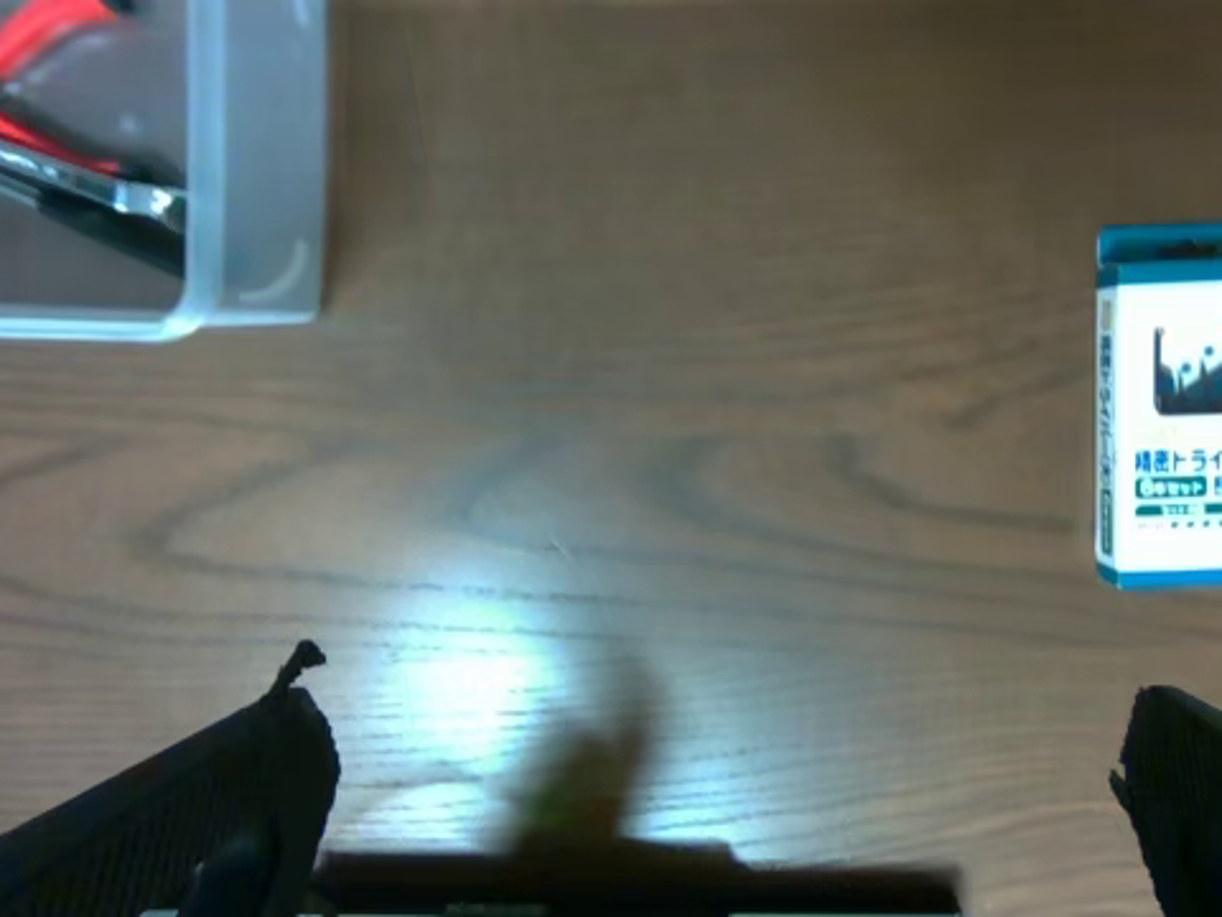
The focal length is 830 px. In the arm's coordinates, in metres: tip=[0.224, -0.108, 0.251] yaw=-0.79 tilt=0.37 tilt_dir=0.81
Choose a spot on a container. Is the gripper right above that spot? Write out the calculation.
Container: at (1, 271)
Spot straight below the gripper: (729, 497)
Gap right in the picture: about -0.319 m
Gap up in the picture: about 0.098 m
Picture right, in the arm's axes = (cos(yaw), sin(yaw)) = (cos(-0.79), sin(-0.79)) = (0.704, -0.710)
Picture up, in the arm's axes = (-sin(yaw), cos(yaw)) = (0.710, 0.704)
Move = gap right * picture right + gap up * picture up = -0.319 * (0.704, -0.710) + 0.098 * (0.710, 0.704) = (-0.155, 0.295) m
Target = tip + move = (0.224, -0.108) + (-0.155, 0.295) = (0.069, 0.187) m
Length of the move = sqrt((-0.155)^2 + 0.295^2) = 0.333 m
Lined up (within 0.02 m)? 0.333 >= 0.02, so no
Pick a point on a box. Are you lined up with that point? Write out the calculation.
Box: at (1200, 281)
Spot straight below the gripper: (729, 497)
Gap right in the picture: about 0.186 m
Gap up in the picture: about 0.091 m
Picture right, in the arm's axes = (cos(yaw), sin(yaw)) = (cos(-0.79), sin(-0.79)) = (0.704, -0.710)
Picture up, in the arm's axes = (-sin(yaw), cos(yaw)) = (0.710, 0.704)
Move = gap right * picture right + gap up * picture up = 0.186 * (0.704, -0.710) + 0.091 * (0.710, 0.704) = (0.196, -0.068) m
Target = tip + move = (0.224, -0.108) + (0.196, -0.068) = (0.420, -0.176) m
Length of the move = sqrt(0.196^2 + (-0.068)^2) = 0.207 m
Lined up (within 0.02 m)? 0.207 >= 0.02, so no
